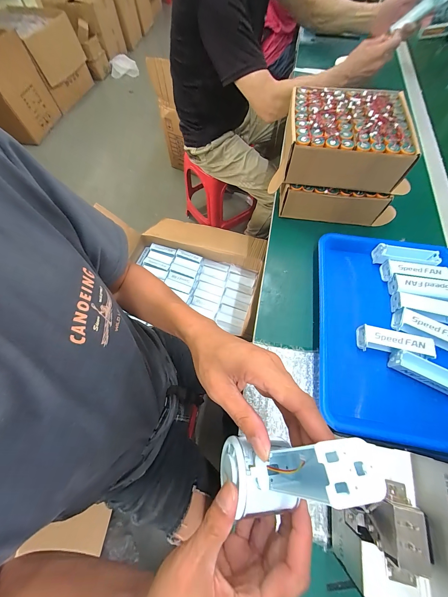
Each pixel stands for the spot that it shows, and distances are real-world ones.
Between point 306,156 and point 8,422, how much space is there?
1.578ft

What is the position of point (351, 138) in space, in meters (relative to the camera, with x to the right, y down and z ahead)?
(0.202, -0.254, 0.358)

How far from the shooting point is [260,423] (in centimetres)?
19.4

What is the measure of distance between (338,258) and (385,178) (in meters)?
0.148

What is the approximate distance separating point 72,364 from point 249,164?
0.905 meters

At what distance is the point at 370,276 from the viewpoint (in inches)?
17.61

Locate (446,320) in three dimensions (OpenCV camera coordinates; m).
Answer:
(0.362, 0.036, 0.376)

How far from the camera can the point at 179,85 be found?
0.754 metres

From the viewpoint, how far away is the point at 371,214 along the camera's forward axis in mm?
445

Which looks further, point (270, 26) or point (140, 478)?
point (270, 26)

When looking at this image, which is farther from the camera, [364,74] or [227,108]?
[227,108]

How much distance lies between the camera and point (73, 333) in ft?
0.724

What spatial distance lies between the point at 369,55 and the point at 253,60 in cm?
31.0

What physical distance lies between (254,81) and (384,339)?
2.201 ft

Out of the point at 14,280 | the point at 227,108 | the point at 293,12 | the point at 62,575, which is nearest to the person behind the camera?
the point at 14,280

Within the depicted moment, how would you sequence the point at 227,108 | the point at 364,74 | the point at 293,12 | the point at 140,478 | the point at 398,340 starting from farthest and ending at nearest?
the point at 293,12, the point at 227,108, the point at 364,74, the point at 140,478, the point at 398,340

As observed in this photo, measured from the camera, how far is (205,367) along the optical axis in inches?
8.83

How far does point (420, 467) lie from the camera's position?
0.824 feet

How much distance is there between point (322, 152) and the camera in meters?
0.361

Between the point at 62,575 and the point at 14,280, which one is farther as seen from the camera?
the point at 62,575

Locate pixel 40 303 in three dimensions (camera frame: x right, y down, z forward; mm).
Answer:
(-154, 4, 192)

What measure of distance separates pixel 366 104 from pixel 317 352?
0.430 meters

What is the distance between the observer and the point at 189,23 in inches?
22.42
